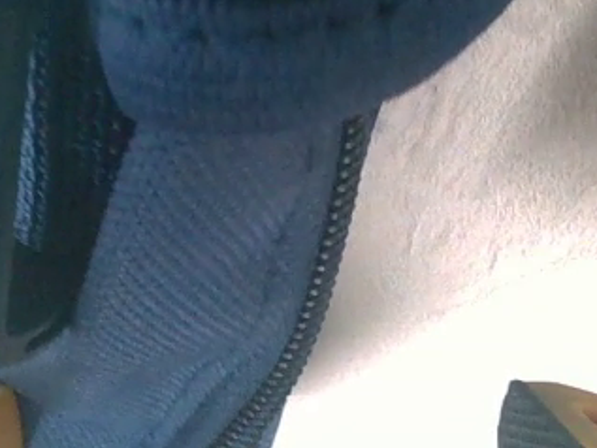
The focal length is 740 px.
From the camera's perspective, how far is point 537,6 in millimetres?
102

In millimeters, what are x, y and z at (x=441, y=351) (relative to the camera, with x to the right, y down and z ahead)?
(29, 26, 158)

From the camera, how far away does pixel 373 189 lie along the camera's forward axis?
144mm

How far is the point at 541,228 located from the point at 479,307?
26mm

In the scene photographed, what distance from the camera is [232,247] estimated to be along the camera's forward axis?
0.072m

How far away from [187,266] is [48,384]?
0.088 feet

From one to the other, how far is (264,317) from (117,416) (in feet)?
0.073

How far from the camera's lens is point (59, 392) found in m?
0.086

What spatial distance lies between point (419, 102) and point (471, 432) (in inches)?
3.07

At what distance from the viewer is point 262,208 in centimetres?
7.0

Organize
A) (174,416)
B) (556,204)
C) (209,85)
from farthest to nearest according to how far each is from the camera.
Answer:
(556,204) → (174,416) → (209,85)

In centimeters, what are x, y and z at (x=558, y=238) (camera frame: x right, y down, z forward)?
(4.1, 0.2, 12.2)

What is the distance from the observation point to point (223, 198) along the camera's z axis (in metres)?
0.068

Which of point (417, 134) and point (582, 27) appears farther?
point (417, 134)

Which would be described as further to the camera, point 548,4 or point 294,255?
point 548,4

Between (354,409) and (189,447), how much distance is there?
0.369ft

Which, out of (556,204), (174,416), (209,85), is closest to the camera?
(209,85)

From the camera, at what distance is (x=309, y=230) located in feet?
0.243

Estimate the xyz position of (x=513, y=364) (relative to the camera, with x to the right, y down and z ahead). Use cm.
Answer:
(4.0, 2.6, 14.5)

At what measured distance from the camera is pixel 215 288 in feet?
0.245

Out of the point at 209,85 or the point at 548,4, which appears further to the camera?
the point at 548,4

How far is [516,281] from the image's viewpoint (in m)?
0.133

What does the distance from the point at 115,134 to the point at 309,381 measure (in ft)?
0.474
